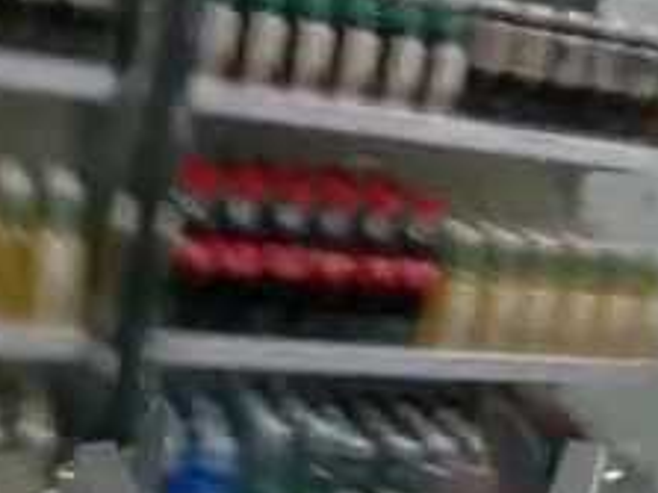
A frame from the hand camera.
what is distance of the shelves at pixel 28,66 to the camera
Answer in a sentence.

The shelves at pixel 28,66 appears at a camera distance of 1.24 meters.

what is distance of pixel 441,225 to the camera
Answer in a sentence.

Pixel 441,225 appears at a camera distance of 1.60 meters.

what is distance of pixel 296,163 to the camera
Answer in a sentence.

Pixel 296,163 appears at a camera distance of 1.71 meters.

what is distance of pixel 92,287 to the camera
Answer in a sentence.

Pixel 92,287 appears at a camera distance of 1.32 meters.

